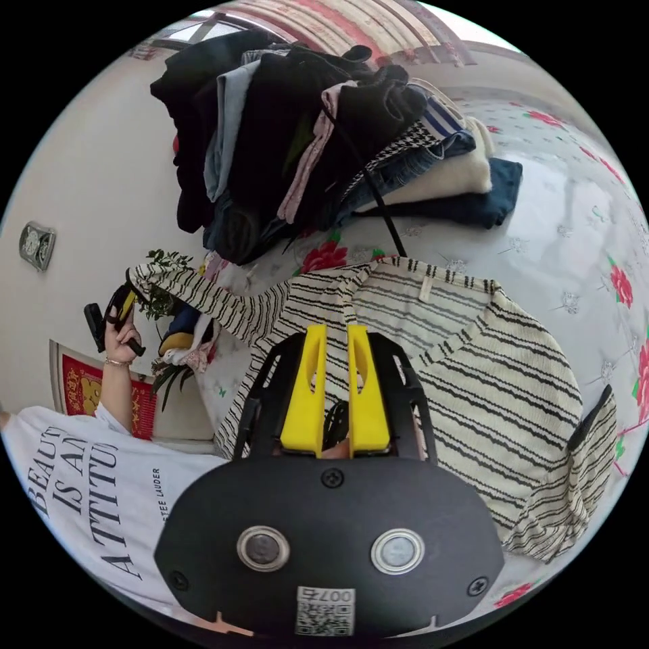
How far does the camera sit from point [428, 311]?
211 mm.
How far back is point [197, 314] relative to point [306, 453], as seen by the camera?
485 mm.
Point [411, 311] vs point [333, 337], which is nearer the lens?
Point [411, 311].
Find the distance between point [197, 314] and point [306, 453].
637 mm.
